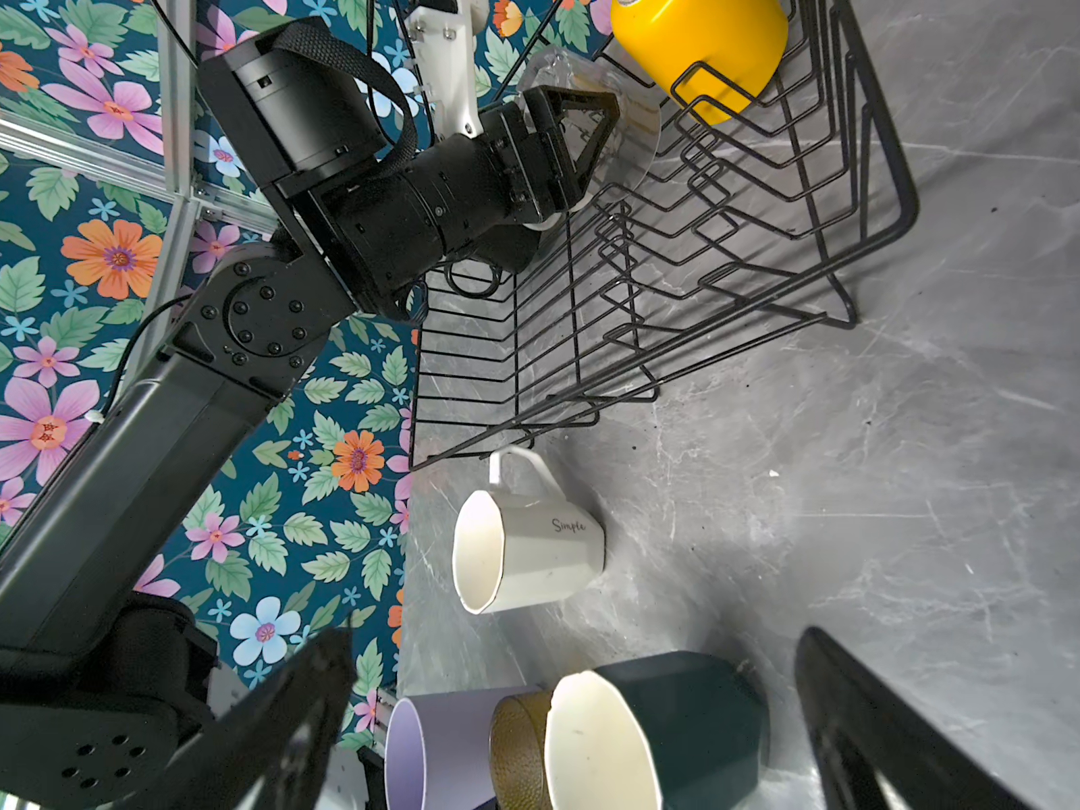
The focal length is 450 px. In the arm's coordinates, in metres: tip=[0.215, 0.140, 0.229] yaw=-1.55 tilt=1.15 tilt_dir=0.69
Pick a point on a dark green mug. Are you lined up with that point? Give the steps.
Dark green mug: at (680, 708)
Spot straight below the gripper: (932, 596)
Offset right in the image ≈ -0.090 m
Offset up in the image ≈ -0.049 m
Image right, in the arm's axes = (cos(yaw), sin(yaw)) = (cos(-1.55), sin(-1.55)) = (0.021, -1.000)
Image up, in the arm's axes = (-sin(yaw), cos(yaw)) = (1.000, 0.021)
Move = offset right × image right + offset up × image up = -0.090 × (0.021, -1.000) + (-0.049) × (1.000, 0.021) = (-0.051, 0.089) m
Goal = tip + move = (0.215, 0.140) + (-0.051, 0.089) = (0.164, 0.229) m
Length of the move = √((-0.051)² + 0.089²) = 0.103 m
Lined up (within 0.02 m)? 0.103 ≥ 0.02, so no
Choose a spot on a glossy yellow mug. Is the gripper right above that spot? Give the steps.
Glossy yellow mug: at (701, 48)
Spot straight below the gripper: (932, 596)
Offset right in the image ≈ -0.024 m
Offset up in the image ≈ 0.294 m
Image right, in the arm's axes = (cos(yaw), sin(yaw)) = (cos(-1.55), sin(-1.55)) = (0.021, -1.000)
Image up, in the arm's axes = (-sin(yaw), cos(yaw)) = (1.000, 0.021)
Move = offset right × image right + offset up × image up = -0.024 × (0.021, -1.000) + 0.294 × (1.000, 0.021) = (0.293, 0.030) m
Goal = tip + move = (0.215, 0.140) + (0.293, 0.030) = (0.508, 0.170) m
Length of the move = √(0.293² + 0.030²) = 0.295 m
Lined up (within 0.02 m)? 0.295 ≥ 0.02, so no
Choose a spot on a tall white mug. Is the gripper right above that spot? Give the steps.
Tall white mug: at (520, 554)
Spot straight below the gripper: (932, 596)
Offset right in the image ≈ -0.208 m
Offset up in the image ≈ 0.019 m
Image right, in the arm's axes = (cos(yaw), sin(yaw)) = (cos(-1.55), sin(-1.55)) = (0.021, -1.000)
Image up, in the arm's axes = (-sin(yaw), cos(yaw)) = (1.000, 0.021)
Move = offset right × image right + offset up × image up = -0.208 × (0.021, -1.000) + 0.019 × (1.000, 0.021) = (0.015, 0.208) m
Goal = tip + move = (0.215, 0.140) + (0.015, 0.208) = (0.230, 0.348) m
Length of the move = √(0.015² + 0.208²) = 0.209 m
Lined up (within 0.02 m)? 0.209 ≥ 0.02, so no
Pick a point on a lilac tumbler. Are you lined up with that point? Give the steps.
Lilac tumbler: at (435, 751)
Spot straight below the gripper: (932, 596)
Offset right in the image ≈ -0.286 m
Offset up in the image ≈ -0.107 m
Image right, in the arm's axes = (cos(yaw), sin(yaw)) = (cos(-1.55), sin(-1.55)) = (0.021, -1.000)
Image up, in the arm's axes = (-sin(yaw), cos(yaw)) = (1.000, 0.021)
Move = offset right × image right + offset up × image up = -0.286 × (0.021, -1.000) + (-0.107) × (1.000, 0.021) = (-0.113, 0.284) m
Goal = tip + move = (0.215, 0.140) + (-0.113, 0.284) = (0.102, 0.424) m
Length of the move = √((-0.113)² + 0.284²) = 0.306 m
Lined up (within 0.02 m)? 0.306 ≥ 0.02, so no
